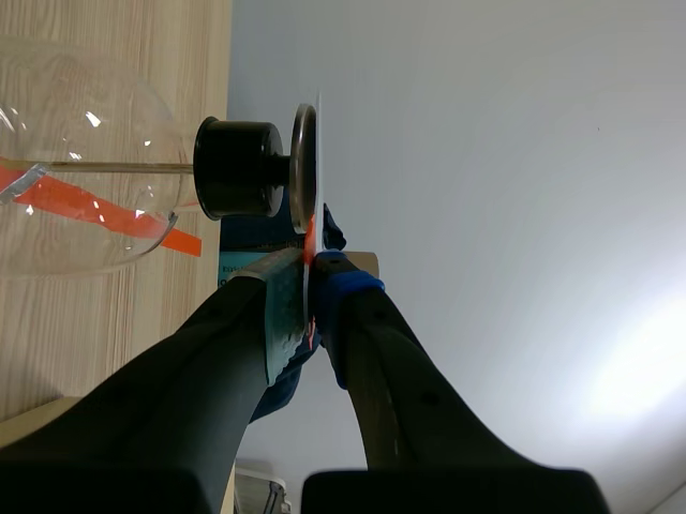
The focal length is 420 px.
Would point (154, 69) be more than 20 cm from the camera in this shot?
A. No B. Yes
B. Yes

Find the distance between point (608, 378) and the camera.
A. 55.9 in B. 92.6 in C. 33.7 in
A. 55.9 in

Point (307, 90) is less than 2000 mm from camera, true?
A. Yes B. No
A. Yes

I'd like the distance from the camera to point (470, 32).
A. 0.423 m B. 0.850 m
B. 0.850 m

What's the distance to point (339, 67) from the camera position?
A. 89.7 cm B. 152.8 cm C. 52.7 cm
A. 89.7 cm

